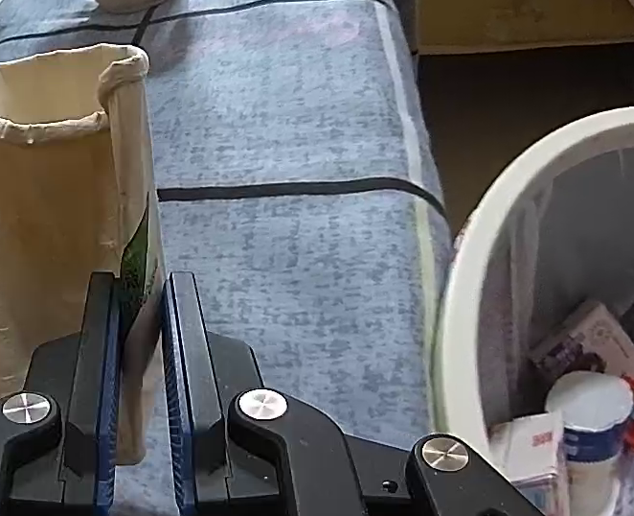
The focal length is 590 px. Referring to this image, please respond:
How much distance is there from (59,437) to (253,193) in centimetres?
18.0

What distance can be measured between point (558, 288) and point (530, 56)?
2.090 ft

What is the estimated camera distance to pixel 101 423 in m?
0.08

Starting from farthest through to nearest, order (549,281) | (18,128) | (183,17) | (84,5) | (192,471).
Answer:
1. (84,5)
2. (183,17)
3. (549,281)
4. (18,128)
5. (192,471)

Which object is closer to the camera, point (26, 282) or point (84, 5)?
point (26, 282)

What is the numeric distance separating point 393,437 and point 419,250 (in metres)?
0.07

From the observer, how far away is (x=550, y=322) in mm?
321

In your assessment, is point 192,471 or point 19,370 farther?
point 19,370

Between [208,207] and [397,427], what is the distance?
0.12 meters

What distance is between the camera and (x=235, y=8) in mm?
350

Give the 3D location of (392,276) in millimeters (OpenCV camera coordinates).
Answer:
(27, 7, 212)

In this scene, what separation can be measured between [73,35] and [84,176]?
0.31m

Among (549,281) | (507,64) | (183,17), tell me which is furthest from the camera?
(507,64)

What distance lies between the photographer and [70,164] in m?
0.10

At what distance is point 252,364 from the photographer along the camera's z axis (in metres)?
0.10

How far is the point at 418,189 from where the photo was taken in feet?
0.80

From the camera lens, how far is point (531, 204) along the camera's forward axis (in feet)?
0.79

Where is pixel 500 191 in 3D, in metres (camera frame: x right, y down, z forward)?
(0.075, -0.023, 0.229)

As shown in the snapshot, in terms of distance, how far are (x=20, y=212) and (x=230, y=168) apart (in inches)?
6.11

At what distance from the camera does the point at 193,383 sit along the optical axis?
0.09 m

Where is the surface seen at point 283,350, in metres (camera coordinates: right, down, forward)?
(-0.011, 0.032, 0.202)

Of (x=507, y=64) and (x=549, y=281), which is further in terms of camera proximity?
(x=507, y=64)

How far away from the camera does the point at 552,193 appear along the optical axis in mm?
249
